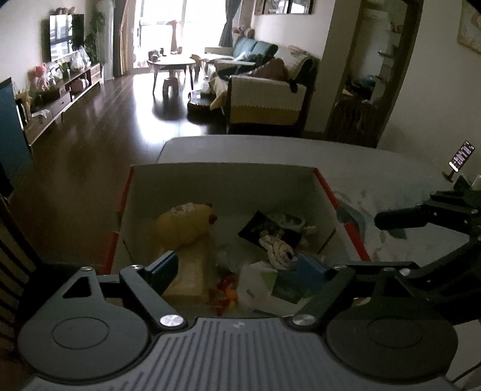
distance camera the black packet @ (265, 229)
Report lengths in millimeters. 306
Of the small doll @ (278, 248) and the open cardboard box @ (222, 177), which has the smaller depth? small doll
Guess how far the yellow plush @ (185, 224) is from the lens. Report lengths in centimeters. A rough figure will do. 25
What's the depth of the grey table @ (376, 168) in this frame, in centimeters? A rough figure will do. 59
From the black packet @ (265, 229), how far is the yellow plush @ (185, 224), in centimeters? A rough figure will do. 11
